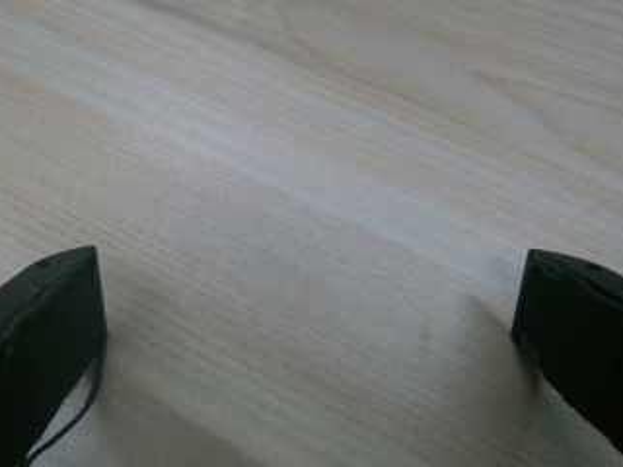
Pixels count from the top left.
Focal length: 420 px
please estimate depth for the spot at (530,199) Its depth is about 120 millimetres.
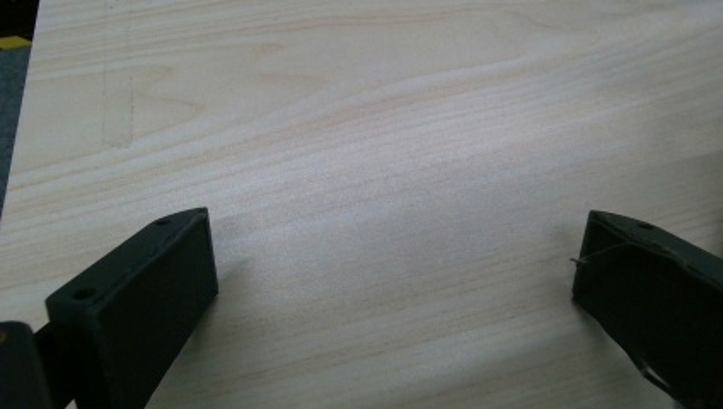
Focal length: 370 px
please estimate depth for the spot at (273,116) Its depth is about 124 millimetres.
